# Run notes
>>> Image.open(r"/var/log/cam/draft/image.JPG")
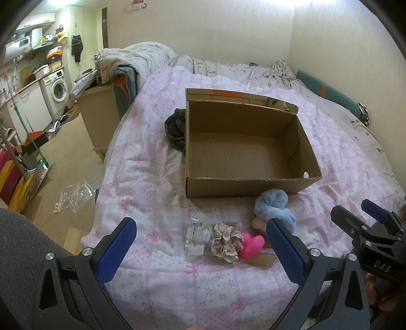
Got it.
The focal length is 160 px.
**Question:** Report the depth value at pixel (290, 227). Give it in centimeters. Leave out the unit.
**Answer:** 20.9

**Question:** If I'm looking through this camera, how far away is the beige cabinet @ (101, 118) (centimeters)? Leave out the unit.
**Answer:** 74.5

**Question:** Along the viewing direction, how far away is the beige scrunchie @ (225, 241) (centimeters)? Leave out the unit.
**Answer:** 21.2

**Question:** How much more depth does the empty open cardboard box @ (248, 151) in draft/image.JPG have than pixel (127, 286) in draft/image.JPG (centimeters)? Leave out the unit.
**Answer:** 21.8

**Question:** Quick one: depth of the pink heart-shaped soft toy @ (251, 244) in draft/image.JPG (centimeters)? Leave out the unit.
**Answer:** 21.0

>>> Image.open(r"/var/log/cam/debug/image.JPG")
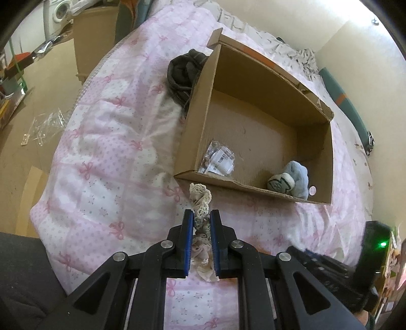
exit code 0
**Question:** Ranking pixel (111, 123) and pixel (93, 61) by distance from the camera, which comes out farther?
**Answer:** pixel (93, 61)

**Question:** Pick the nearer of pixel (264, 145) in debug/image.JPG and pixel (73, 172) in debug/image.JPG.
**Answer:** pixel (73, 172) in debug/image.JPG

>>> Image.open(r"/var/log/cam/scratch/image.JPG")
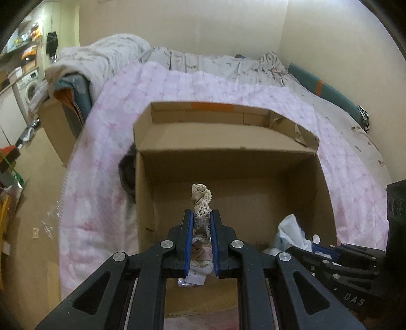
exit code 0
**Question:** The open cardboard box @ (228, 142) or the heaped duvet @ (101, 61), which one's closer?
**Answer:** open cardboard box

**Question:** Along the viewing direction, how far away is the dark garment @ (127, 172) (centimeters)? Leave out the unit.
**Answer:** 26.0

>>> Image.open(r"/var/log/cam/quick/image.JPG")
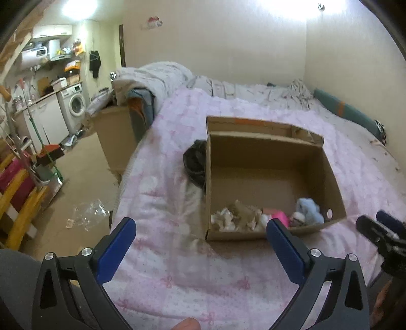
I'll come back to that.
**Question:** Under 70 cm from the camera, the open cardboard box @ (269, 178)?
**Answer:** yes

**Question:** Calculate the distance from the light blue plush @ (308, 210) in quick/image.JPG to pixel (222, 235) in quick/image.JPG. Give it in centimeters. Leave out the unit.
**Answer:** 16.9

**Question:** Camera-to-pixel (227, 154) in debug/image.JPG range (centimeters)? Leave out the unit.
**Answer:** 24.1

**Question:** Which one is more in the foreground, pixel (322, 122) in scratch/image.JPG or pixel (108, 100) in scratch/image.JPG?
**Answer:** pixel (108, 100) in scratch/image.JPG

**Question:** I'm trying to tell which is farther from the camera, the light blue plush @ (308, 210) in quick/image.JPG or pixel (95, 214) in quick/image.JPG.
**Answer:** pixel (95, 214) in quick/image.JPG

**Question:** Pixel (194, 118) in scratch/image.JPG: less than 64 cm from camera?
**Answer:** yes

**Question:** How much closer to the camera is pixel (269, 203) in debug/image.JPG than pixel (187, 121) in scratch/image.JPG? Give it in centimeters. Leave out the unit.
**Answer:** 7.2

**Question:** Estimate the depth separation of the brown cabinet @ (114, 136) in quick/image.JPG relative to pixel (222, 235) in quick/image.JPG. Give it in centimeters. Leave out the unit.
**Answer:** 58.0

